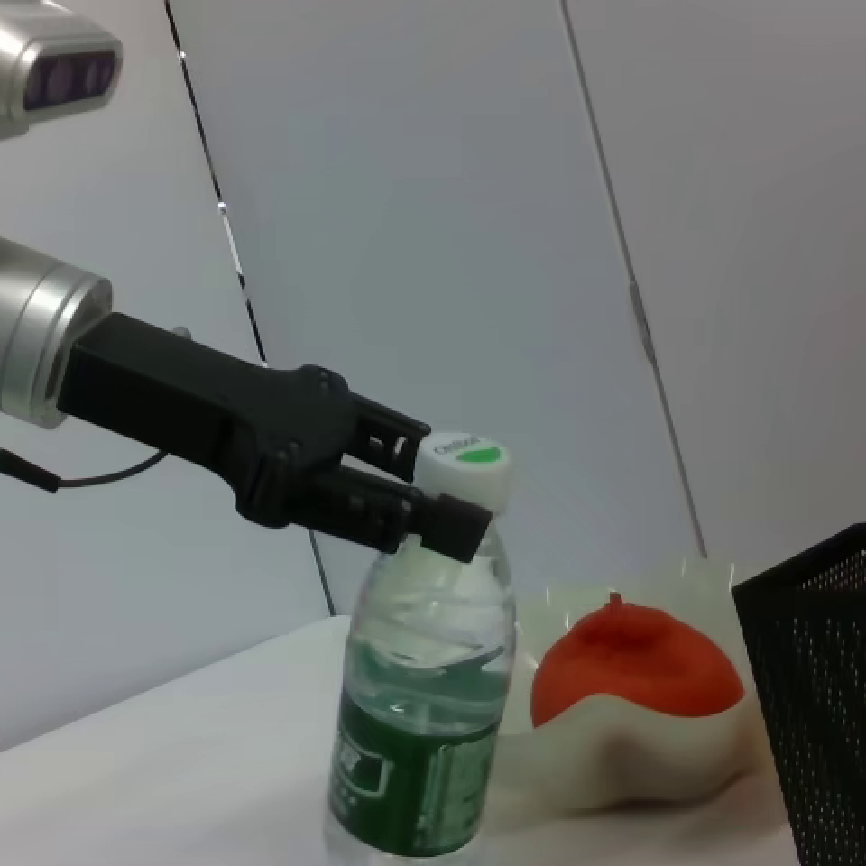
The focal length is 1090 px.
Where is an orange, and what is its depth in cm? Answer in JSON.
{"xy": [632, 666], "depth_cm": 45.8}
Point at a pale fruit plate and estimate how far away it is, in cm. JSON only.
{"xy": [659, 767], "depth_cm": 43.4}
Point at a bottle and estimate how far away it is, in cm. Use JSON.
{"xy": [419, 724], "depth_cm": 37.4}
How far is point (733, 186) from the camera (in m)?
0.570
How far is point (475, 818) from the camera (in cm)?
38.8
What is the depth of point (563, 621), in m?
0.595
